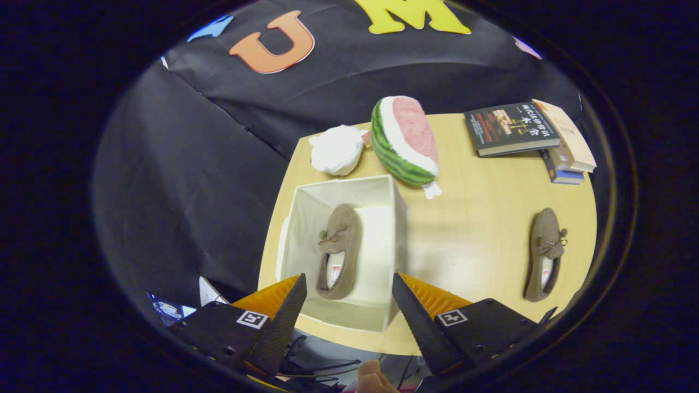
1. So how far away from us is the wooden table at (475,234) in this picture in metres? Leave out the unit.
0.313
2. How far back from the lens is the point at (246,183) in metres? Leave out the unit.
0.810
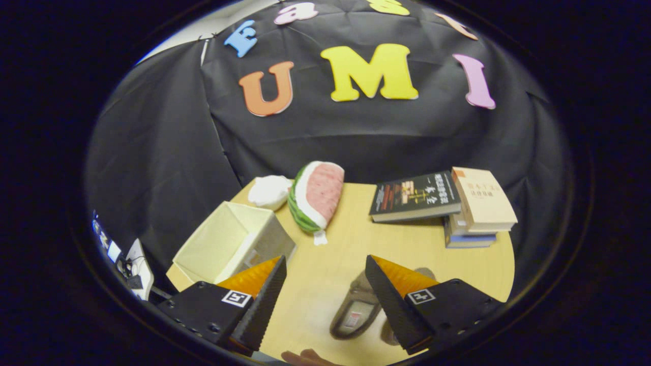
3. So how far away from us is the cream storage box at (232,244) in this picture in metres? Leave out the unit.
0.411
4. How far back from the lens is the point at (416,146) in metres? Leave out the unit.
0.603
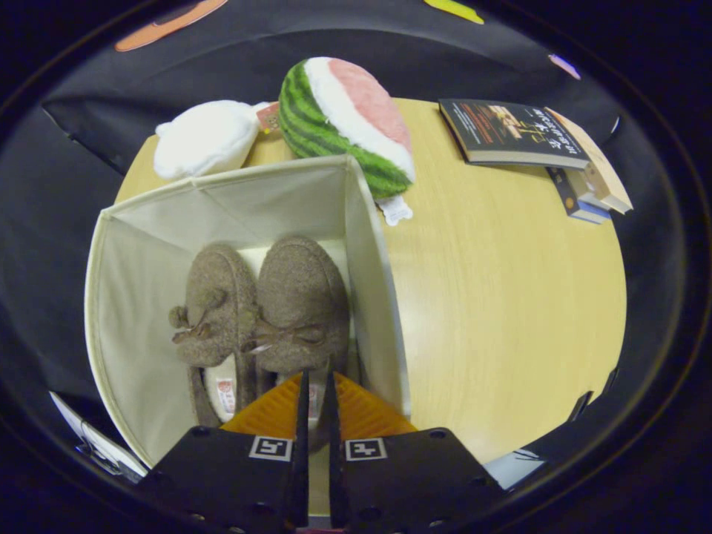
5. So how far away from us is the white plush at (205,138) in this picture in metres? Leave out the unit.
0.210
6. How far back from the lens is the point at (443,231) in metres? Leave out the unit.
0.304
